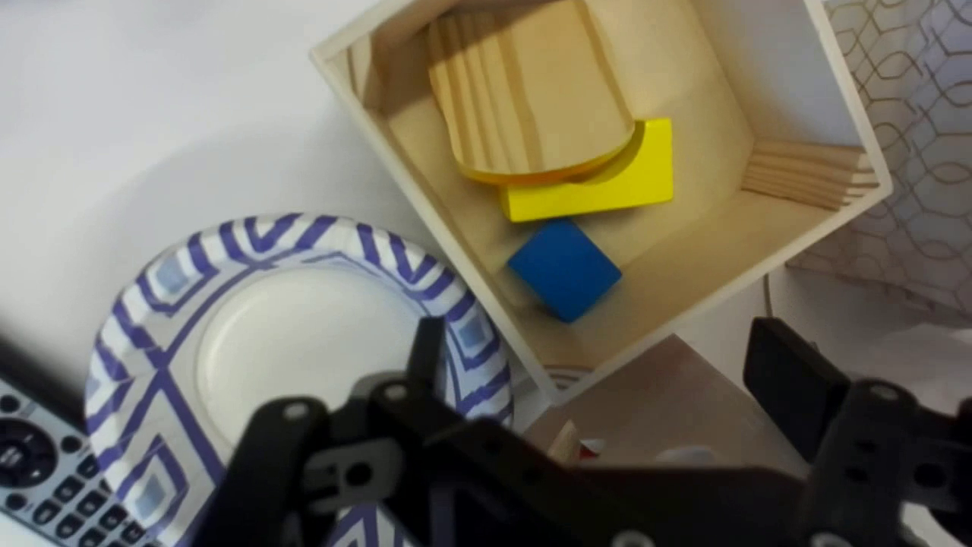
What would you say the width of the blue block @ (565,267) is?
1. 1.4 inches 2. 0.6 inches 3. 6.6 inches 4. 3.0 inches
1
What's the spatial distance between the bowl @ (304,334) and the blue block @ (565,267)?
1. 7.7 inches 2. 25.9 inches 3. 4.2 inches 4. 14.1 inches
3
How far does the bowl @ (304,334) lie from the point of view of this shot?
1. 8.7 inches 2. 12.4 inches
1
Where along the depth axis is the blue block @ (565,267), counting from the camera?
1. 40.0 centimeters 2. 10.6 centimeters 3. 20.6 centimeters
3
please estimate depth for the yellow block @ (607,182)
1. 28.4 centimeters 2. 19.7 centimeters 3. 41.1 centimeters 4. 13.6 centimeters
2
